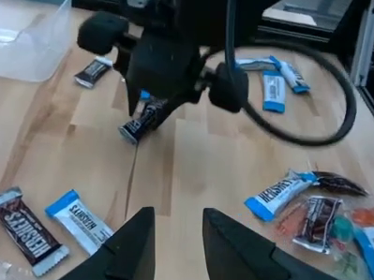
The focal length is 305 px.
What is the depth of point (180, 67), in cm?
25.9
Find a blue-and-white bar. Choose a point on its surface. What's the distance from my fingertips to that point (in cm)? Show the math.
Where the fingertips would meet: at (180, 220), depth ~ 11.0 cm
Blue-and-white bar: at (80, 219), depth ~ 27.7 cm
Ahead = object depth - fingertip depth = 27.7 - 11.0 = 16.7 cm
Right of the fingertips ~ -7.5 cm
Down from the fingertips ~ 2.8 cm
Distance = sqrt(ahead**2 + right**2 + down**2) = sqrt(16.7**2 + (-7.5)**2 + 2.8**2) = 18.5 cm
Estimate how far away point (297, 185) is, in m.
0.336
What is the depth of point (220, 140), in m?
0.392
